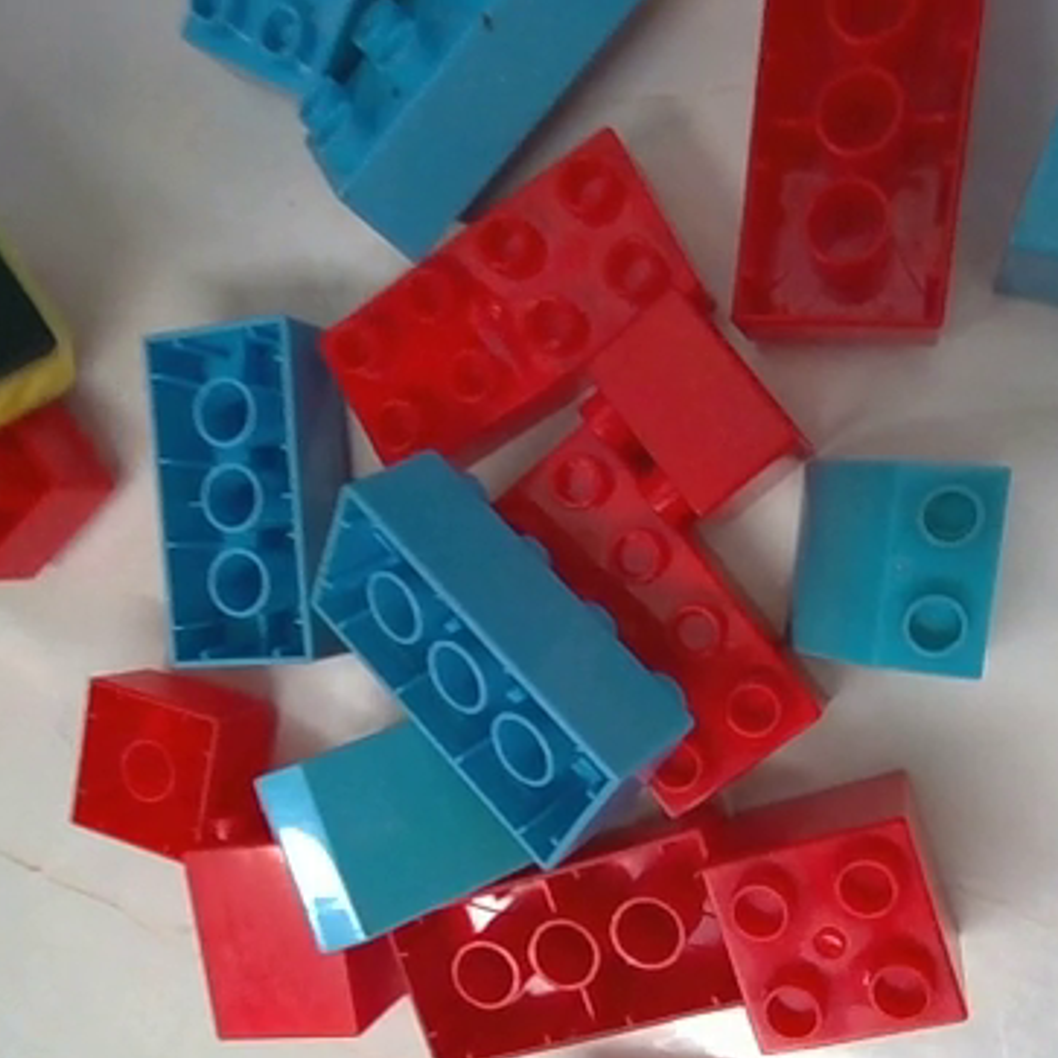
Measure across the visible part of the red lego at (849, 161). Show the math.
Actual size ~ 3.2 cm
Edge pixels: (749, 151), (964, 174)
Apparent size = sqrt((964 - 749)**2 + (174 - 151)**2) = 216 px
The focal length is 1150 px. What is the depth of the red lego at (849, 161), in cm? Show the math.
Depth = focal length * actual size / apparent size = 1150 * 3.2 / 216 = 17.0 cm
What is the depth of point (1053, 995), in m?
0.197
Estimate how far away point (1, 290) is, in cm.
20.8
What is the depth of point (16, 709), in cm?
26.8
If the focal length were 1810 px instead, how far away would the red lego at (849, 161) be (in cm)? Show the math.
Depth = focal length * actual size / apparent size = 1810 * 3.2 / 216 = 26.8 cm
